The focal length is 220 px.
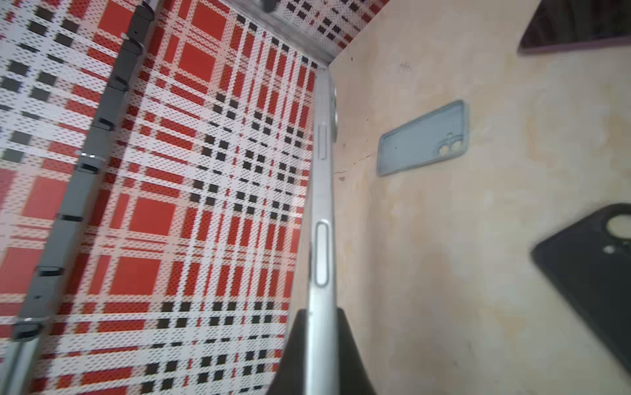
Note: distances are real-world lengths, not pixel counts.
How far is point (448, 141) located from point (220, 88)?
0.55 metres

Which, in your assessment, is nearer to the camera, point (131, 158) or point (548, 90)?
point (548, 90)

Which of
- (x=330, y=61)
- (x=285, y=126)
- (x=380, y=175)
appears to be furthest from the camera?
(x=330, y=61)

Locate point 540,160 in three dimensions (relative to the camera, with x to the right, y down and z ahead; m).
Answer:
(0.213, -0.031, 0.214)

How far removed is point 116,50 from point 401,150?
1.981ft

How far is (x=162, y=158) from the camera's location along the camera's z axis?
0.49 metres

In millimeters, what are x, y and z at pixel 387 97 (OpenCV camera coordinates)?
(129, -173, 422)

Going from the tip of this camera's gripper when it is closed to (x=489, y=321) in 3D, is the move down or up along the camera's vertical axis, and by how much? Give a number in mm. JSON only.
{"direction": "down", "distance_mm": 66}

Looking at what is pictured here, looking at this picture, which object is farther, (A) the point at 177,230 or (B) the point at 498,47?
(A) the point at 177,230

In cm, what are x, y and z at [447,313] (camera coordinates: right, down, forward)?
(14.6, 12.6, 25.5)

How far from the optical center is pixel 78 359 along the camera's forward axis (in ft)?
1.30

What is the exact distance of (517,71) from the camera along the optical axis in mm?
247

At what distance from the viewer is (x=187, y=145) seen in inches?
20.63

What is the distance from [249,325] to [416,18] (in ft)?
2.38

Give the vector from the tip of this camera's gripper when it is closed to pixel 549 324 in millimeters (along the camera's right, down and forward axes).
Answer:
(194, 51, 93)

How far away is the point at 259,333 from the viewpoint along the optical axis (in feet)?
1.90

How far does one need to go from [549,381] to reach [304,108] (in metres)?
0.70

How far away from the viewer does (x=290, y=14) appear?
2.072ft

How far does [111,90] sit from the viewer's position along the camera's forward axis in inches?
16.66

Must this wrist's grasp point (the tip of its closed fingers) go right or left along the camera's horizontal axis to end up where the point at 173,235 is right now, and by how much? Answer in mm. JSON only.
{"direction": "left", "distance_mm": 328}

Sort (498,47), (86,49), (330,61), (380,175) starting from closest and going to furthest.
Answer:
(498,47) → (380,175) → (86,49) → (330,61)

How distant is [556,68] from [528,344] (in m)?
0.24

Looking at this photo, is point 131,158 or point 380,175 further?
point 131,158

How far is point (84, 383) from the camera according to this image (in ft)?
1.30

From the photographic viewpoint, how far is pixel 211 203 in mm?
545

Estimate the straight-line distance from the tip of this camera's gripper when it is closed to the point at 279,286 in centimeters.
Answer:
57.4

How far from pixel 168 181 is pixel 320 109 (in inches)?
20.92
